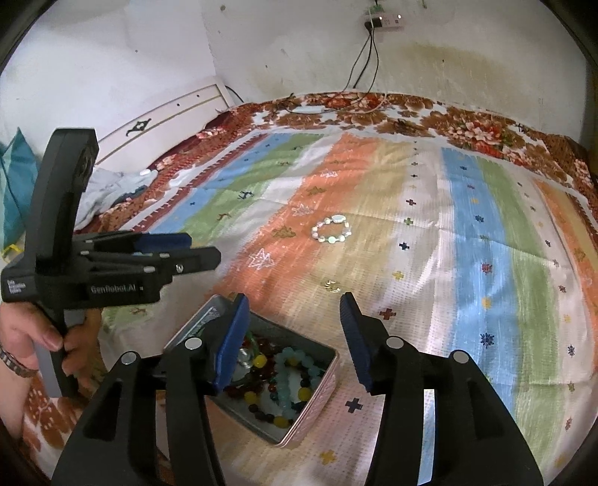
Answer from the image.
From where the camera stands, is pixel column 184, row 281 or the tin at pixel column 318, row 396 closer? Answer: The tin at pixel column 318, row 396.
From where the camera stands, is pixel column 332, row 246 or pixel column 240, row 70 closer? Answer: Pixel column 332, row 246.
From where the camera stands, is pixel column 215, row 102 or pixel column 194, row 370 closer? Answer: Pixel column 194, row 370.
